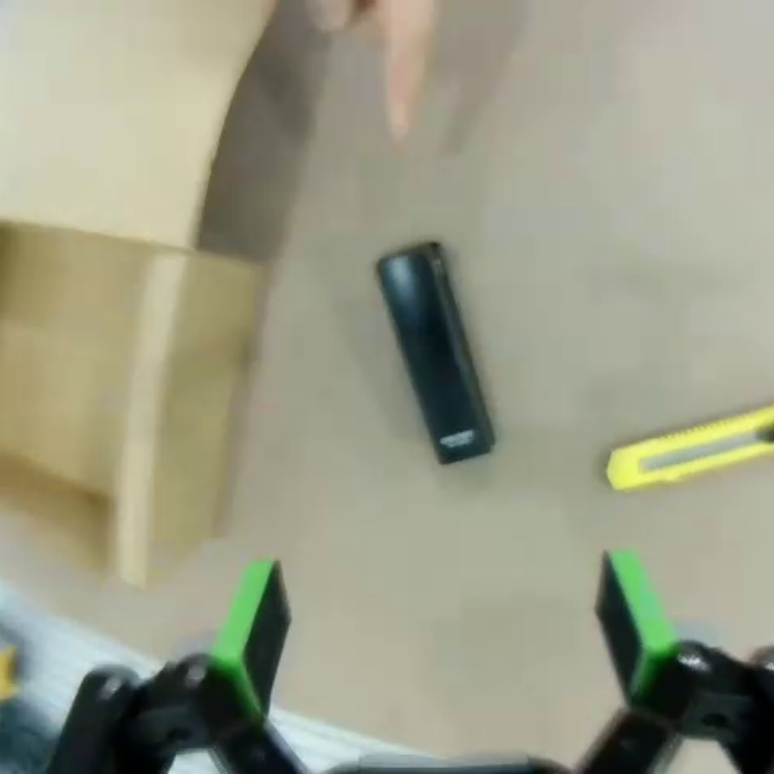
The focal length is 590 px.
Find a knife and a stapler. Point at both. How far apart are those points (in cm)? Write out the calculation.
Knife: pixel (721, 445), depth ≈ 31.0 cm
Stapler: pixel (437, 353), depth ≈ 28.3 cm
Difference across the image ≈ 17.1 cm
Depth difference = 31.0 - 28.3 = 2.7 cm
Total distance = sqrt(difference across the image^2 + depth difference^2) = sqrt(17.1^2 + 2.7^2) = 17.3 cm
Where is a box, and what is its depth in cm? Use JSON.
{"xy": [178, 403], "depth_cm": 28.1}
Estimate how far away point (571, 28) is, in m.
0.290
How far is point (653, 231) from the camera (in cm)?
30.2
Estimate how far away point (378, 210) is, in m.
0.321
